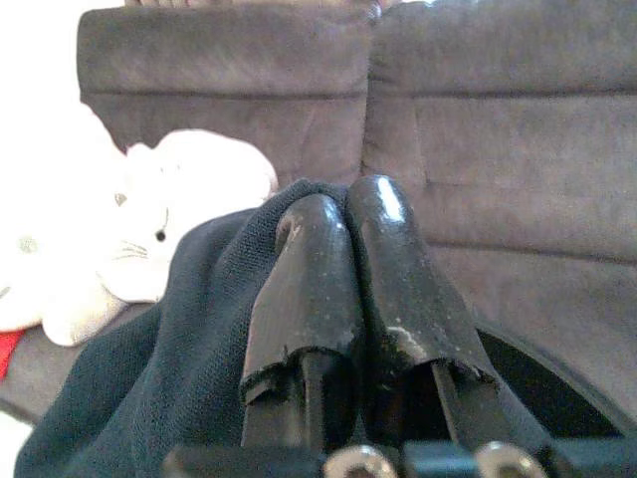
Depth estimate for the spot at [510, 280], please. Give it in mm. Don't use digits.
Seven hundred twenty-nine millimetres.

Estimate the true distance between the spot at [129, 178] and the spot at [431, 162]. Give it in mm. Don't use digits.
Six hundred thirty-one millimetres.

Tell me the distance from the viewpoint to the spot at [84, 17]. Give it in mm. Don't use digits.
One thousand one hundred thirteen millimetres.

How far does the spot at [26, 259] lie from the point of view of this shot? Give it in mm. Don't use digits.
Six hundred eighty millimetres.

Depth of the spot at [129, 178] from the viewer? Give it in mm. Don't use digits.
Eight hundred fifty millimetres.

